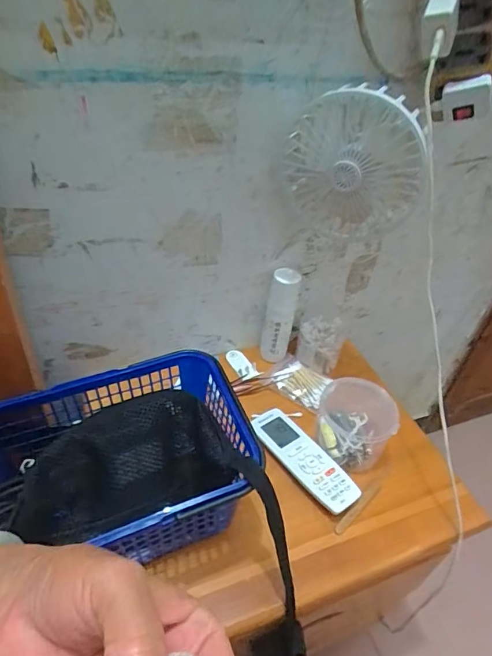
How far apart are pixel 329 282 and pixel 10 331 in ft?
1.454

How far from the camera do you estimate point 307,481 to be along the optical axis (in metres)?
0.517

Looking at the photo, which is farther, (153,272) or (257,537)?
(153,272)

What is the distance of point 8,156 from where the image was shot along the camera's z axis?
41.9 centimetres

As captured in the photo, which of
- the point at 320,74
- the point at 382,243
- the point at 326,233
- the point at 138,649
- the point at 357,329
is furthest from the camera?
the point at 357,329

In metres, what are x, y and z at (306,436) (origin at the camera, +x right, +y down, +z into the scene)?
(0.079, 0.142, 0.569)

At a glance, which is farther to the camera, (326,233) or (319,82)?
(326,233)

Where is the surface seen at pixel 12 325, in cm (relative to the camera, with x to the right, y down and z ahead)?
(-22.4, -0.2, 42.1)

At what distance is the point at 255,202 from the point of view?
526mm

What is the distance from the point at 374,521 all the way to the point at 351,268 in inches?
14.02

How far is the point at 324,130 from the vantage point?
18.67 inches

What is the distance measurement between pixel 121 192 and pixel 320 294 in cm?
34.3

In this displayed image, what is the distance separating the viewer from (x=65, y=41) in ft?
1.360

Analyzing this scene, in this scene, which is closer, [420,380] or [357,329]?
[357,329]

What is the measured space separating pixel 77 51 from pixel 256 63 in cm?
17.6

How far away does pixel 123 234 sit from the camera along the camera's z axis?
1.671ft

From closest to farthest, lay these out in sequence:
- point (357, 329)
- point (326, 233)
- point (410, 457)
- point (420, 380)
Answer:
1. point (326, 233)
2. point (410, 457)
3. point (357, 329)
4. point (420, 380)

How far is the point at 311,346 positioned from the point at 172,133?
35.4 cm

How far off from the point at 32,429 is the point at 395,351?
0.673 m

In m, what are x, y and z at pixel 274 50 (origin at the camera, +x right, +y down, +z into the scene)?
(0.027, -0.267, 0.421)

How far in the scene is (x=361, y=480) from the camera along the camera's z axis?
0.542 metres

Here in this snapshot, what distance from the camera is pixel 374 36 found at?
0.442 metres

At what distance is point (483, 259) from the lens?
0.773 meters
